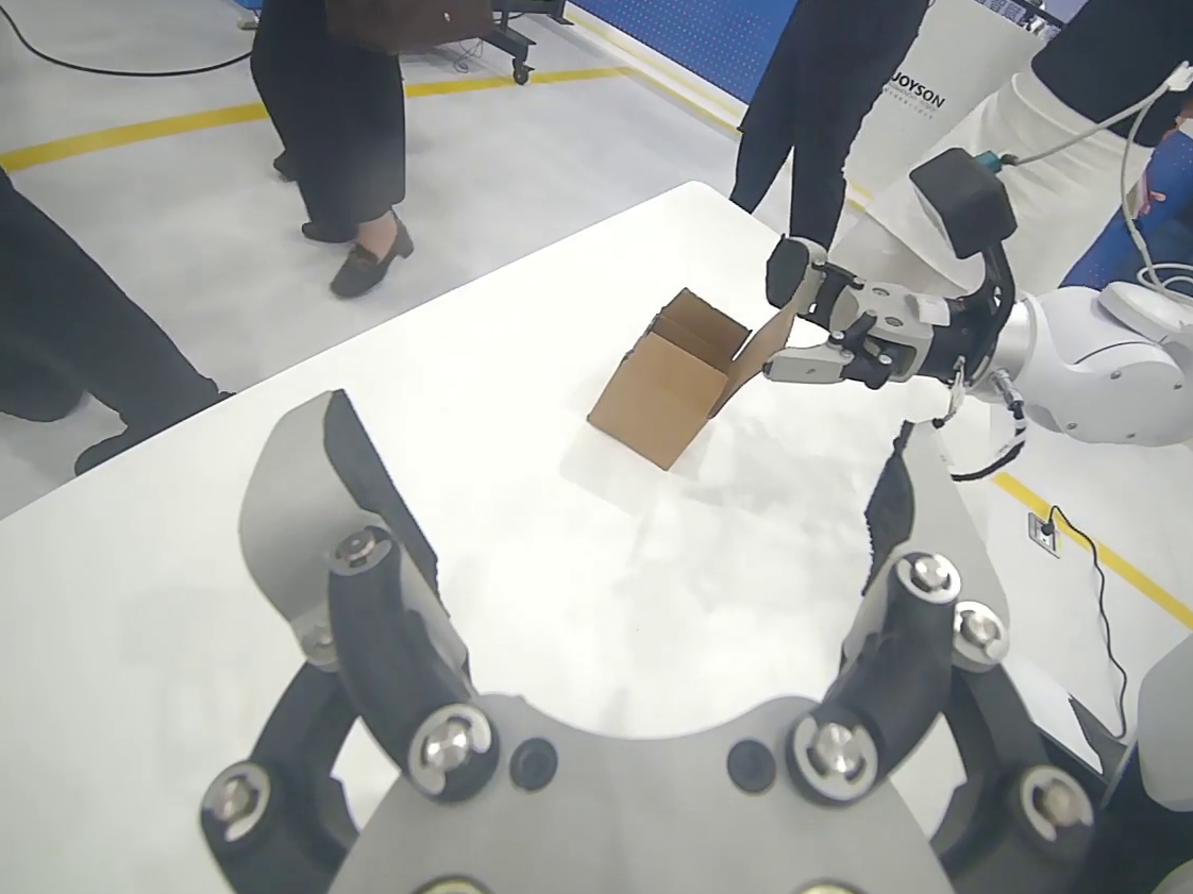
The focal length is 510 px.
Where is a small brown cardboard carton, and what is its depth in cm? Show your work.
Pixel: (694, 368)
Edge pixels: (648, 327), (729, 398)
Span in the image = √((729 - 648)² + (398 - 327)²) = 108 px
Physical span ≈ 7.8 cm
Depth = focal length × physical span / span in the image = 510 × 7.8 / 108 = 36.8 cm
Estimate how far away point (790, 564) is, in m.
0.426
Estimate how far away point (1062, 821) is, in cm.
5.7
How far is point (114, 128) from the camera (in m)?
1.306
